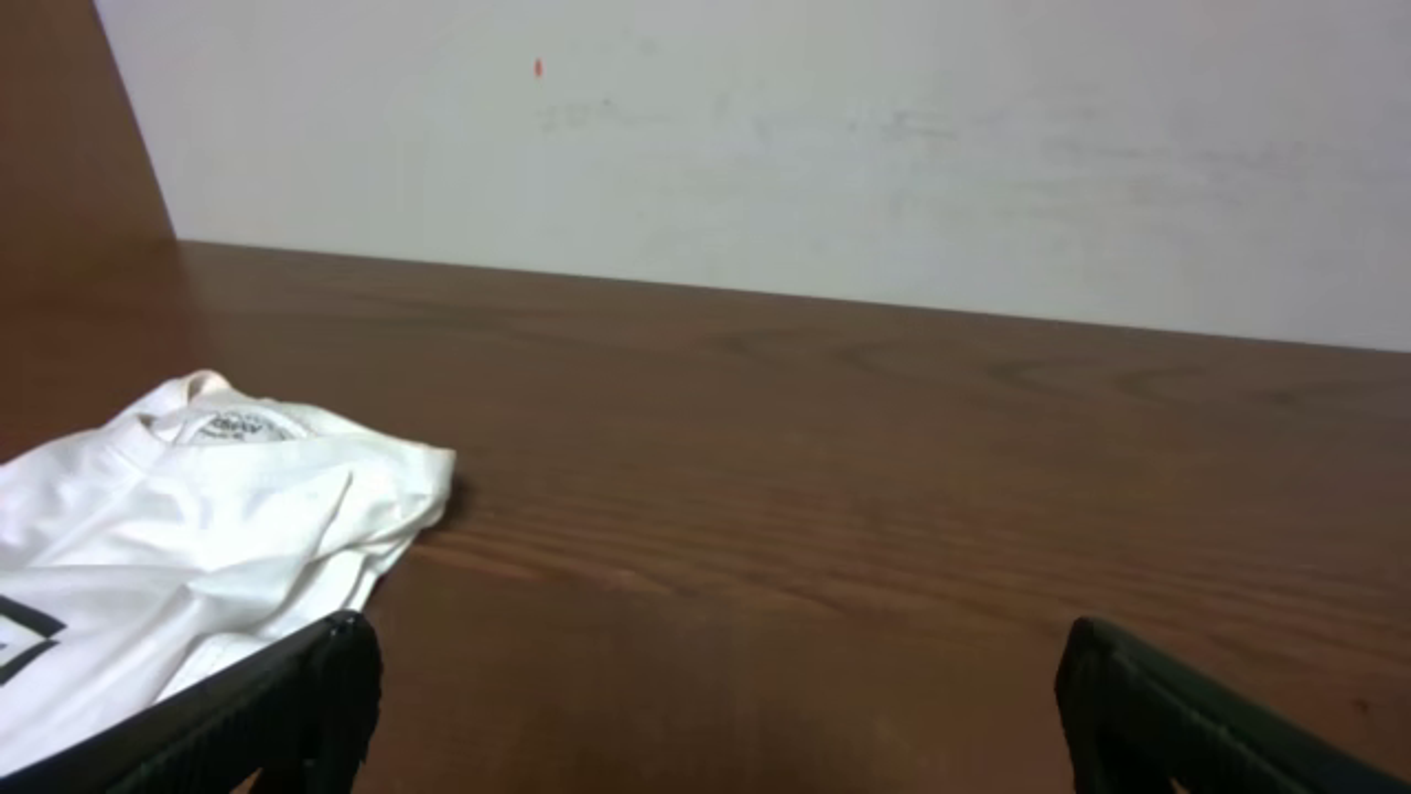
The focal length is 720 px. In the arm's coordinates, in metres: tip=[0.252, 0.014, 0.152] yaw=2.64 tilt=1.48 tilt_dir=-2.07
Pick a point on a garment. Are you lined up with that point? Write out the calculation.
Garment: pixel (208, 521)
Spot straight below the gripper: below the image
Gap right in the image ≈ -0.204 m
Gap up in the image ≈ 0.162 m
Image right, in the arm's axes = (cos(yaw), sin(yaw)) = (cos(2.64), sin(2.64)) = (-0.877, 0.481)
Image up, in the arm's axes = (-sin(yaw), cos(yaw)) = (-0.481, -0.877)
Move = gap right × image right + gap up × image up = -0.204 × (-0.877, 0.481) + 0.162 × (-0.481, -0.877) = (0.101, -0.240) m
Goal = tip + move = (0.252, 0.014) + (0.101, -0.240) = (0.353, -0.226) m
Length of the move = √(0.101² + (-0.240)²) = 0.260 m
Lined up (within 0.02 m)? 0.260 ≥ 0.02, so no
